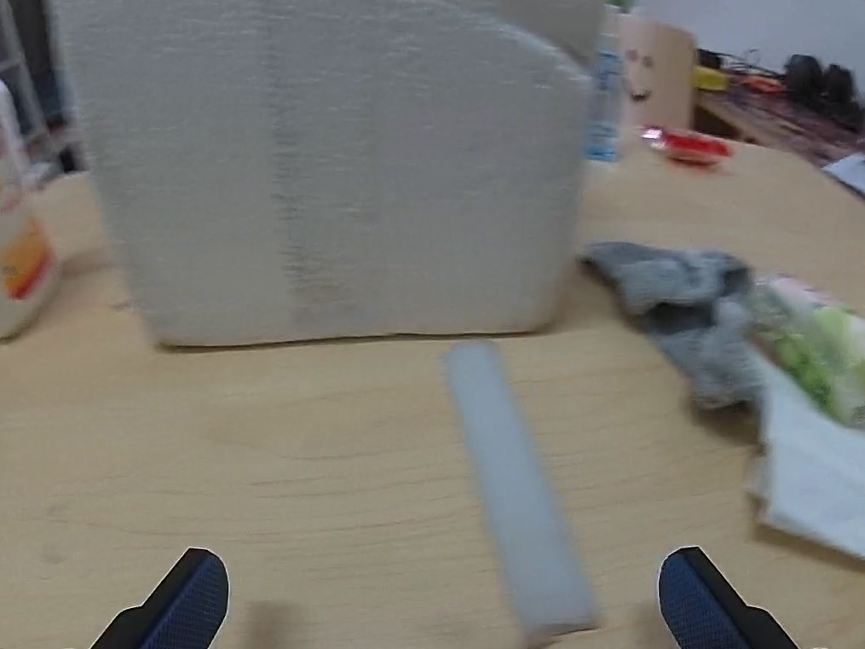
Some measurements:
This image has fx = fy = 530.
Question: Any crumpled grey sock in view?
Answer: yes

Question: Give a pixel on a big white foam box, and its distance along the optical axis in cm. Don't guess: give "None" if it isn't shown.
Answer: (x=334, y=146), 15.1 cm

